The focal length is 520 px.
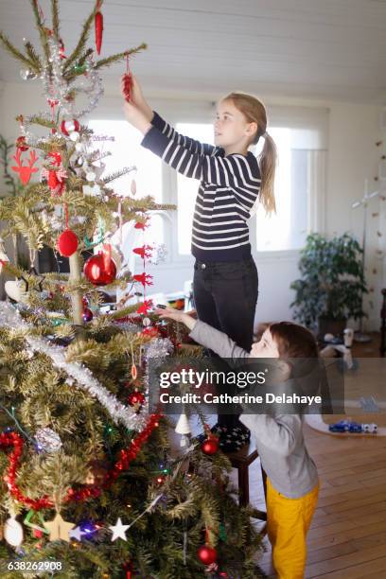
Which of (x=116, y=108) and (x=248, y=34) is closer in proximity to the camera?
(x=248, y=34)

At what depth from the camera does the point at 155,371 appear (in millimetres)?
1244

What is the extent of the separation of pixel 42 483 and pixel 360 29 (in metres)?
3.09

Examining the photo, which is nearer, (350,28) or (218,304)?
(218,304)

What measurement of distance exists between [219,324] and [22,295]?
628mm

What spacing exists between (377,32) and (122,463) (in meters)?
3.09

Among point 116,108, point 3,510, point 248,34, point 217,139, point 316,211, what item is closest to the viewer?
point 3,510

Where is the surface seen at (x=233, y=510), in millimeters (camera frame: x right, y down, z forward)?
(103, 567, 1331)

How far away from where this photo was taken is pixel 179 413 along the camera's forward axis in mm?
1300

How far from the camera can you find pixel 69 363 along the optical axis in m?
1.05

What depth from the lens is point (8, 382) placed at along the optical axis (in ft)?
3.75

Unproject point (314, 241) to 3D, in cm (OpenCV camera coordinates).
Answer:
(102, -40, 435)

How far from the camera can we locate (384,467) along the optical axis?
2246 mm

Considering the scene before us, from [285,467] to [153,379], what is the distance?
0.44 m

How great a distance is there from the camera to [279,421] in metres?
1.34

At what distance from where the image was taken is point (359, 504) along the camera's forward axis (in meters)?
1.96

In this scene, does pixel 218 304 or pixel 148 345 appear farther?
pixel 218 304

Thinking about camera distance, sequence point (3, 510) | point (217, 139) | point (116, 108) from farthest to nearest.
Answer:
point (116, 108) > point (217, 139) > point (3, 510)

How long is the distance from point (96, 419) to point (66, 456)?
105 millimetres

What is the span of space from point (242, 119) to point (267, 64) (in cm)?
228

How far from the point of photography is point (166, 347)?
4.01 ft

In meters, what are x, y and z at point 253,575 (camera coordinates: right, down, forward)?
(0.15, 0.71, 1.29)

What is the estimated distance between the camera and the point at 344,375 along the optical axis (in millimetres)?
3588
